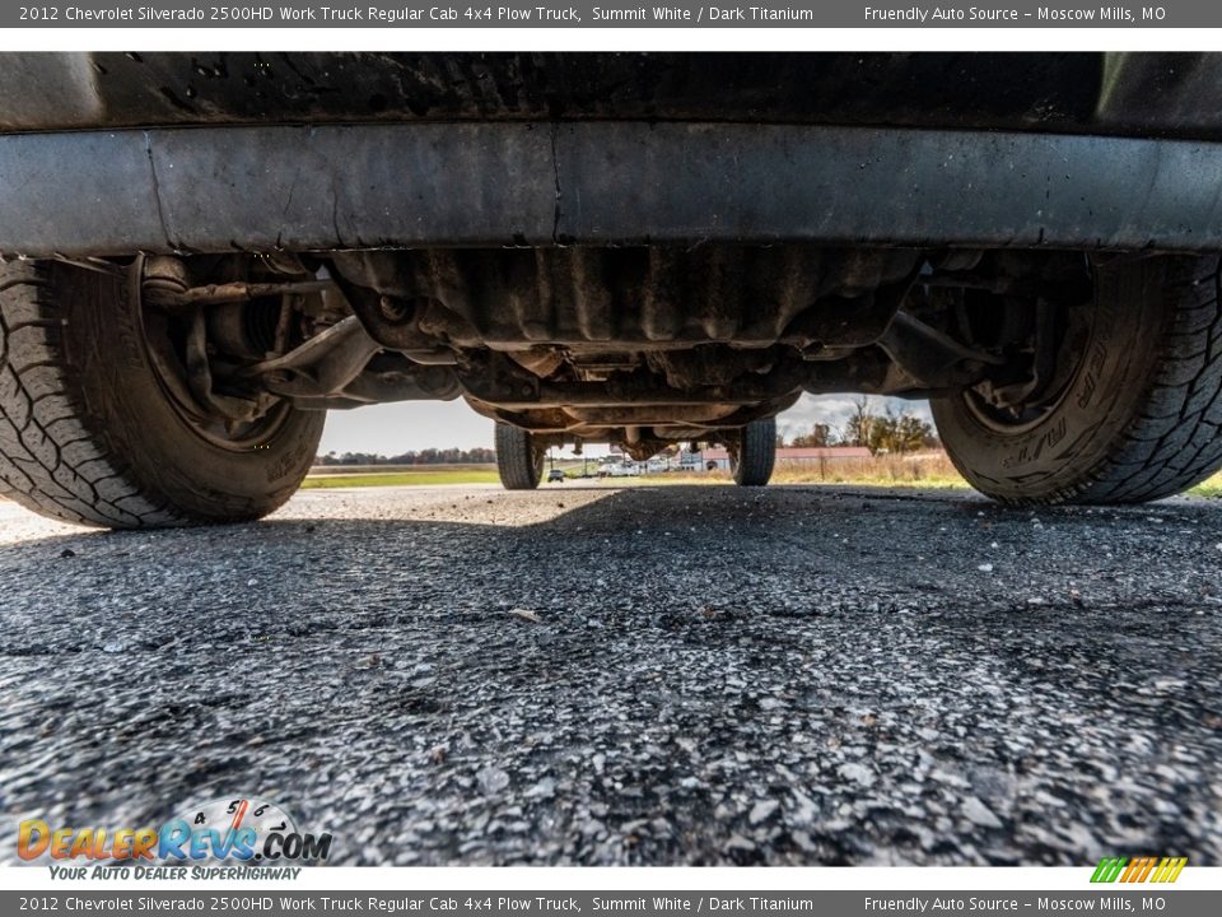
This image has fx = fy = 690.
Prompt: Point <1195, 97> further away than the tire sidewall at pixel <162, 423>? Reply YES or NO.
Response: NO

Prompt: So how far away from us is point <195, 77> in this picture? [m] Use a full sentence.
Response: From the viewpoint of this photo, point <195, 77> is 0.589 m away.

Prompt: Guess how far point <663, 301> is from the lens. [m] Use a full sentence.
Response: From where the picture was taken, point <663, 301> is about 0.820 m away.

Prompt: Need depth of point <789, 79> from the camera. [m] Tell me briefly.
Response: From the lens, point <789, 79> is about 0.596 m away.

Prompt: Distance from point <789, 79> to the tire sidewall at pixel <162, 423>? [m] Use a full sentence.
Response: The actual distance between the tire sidewall at pixel <162, 423> and point <789, 79> is close to 1.206 m.

